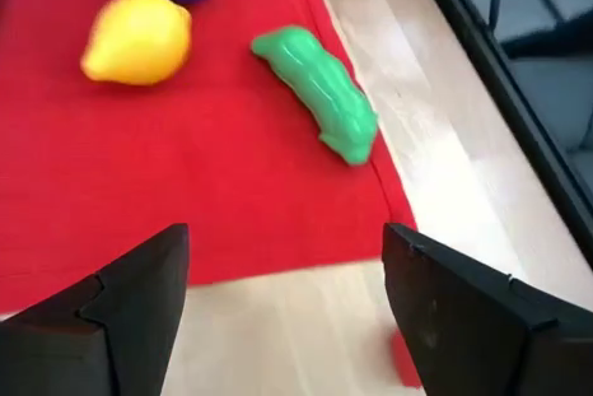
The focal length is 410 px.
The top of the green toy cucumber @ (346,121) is 0.022 m above the tabletop.
